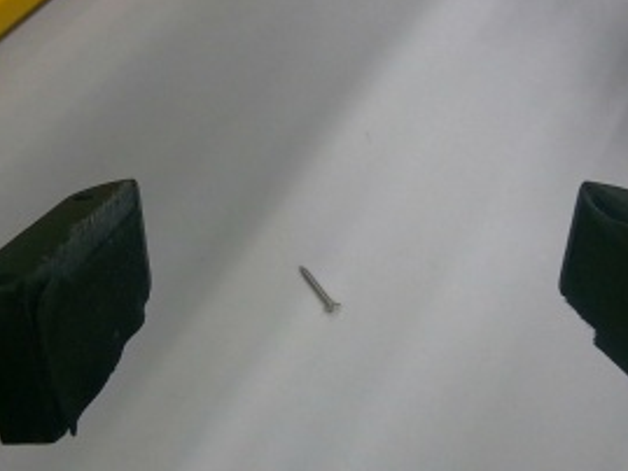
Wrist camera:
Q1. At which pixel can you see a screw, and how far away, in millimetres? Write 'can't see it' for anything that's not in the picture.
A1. x=321, y=290, 233 mm

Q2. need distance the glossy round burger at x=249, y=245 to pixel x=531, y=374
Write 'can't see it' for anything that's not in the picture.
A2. can't see it

